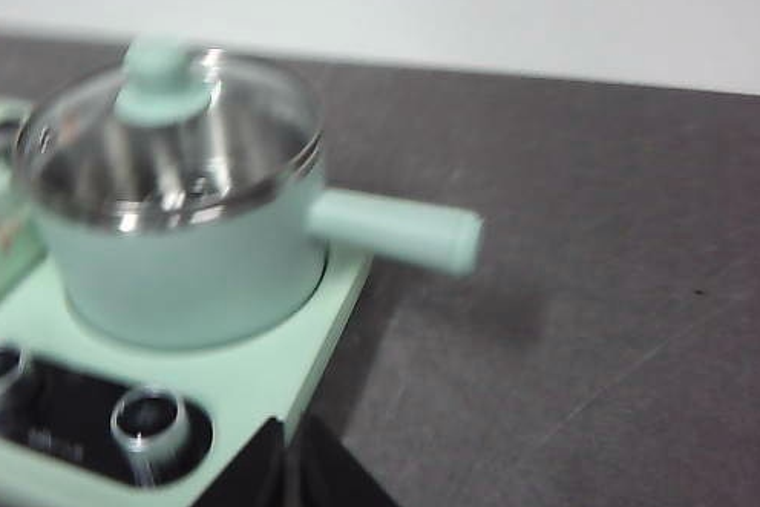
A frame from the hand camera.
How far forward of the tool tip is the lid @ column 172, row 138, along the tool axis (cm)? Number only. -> 23.7
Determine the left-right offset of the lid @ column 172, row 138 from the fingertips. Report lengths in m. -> 0.057 left
